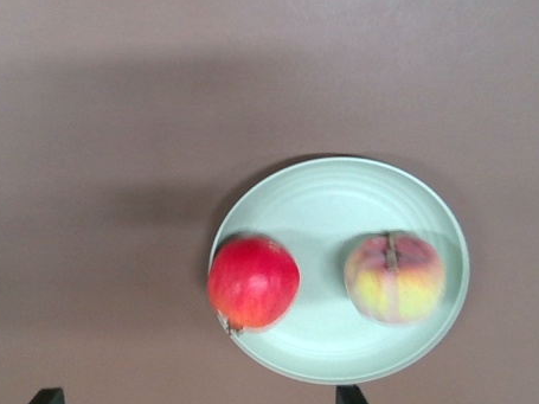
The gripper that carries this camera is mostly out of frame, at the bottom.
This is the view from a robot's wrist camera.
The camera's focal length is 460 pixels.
Operator: Lateral offset direction of the pale green plate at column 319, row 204 relative to the TCP: left or right?
Robot: Right
Operator: How far is the round red pomegranate at column 254, row 277 from where the picture was taken? I need it in m.
Robot: 0.371 m
Operator: How far ahead along the tool axis is the pale green plate from the TCP? I need it in m.
Robot: 0.256 m
Operator: What does the arm have to do, in the gripper's frame, to bring its fingertips to the peach at column 396, row 269? I need it in m.
Robot: Right by 0.143 m, then up by 0.003 m, then forward by 0.200 m
Operator: Using the camera on my hand, how far up or down is the pale green plate from where I point? I need it in m.
Robot: Up by 0.051 m
Operator: Tell me if the round red pomegranate at column 254, row 277 is further right than the fingers. Reply YES or NO.
Robot: YES
